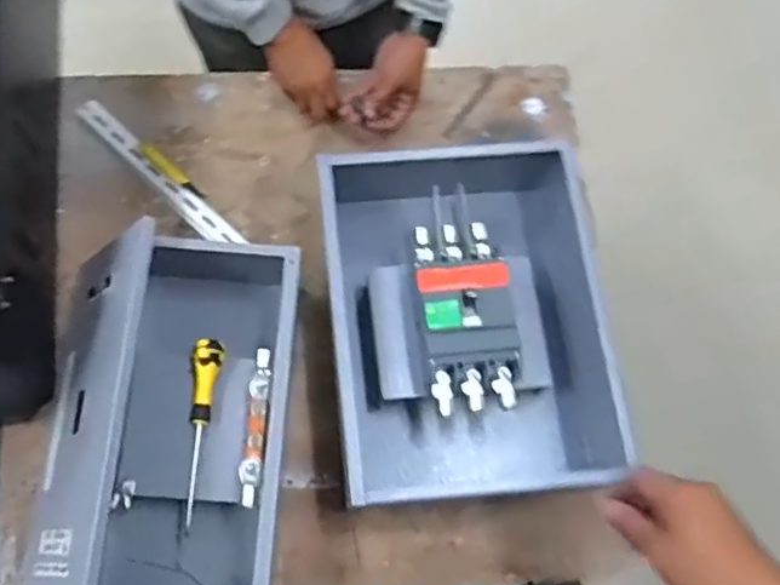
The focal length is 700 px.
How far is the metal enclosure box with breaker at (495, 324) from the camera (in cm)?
83.2
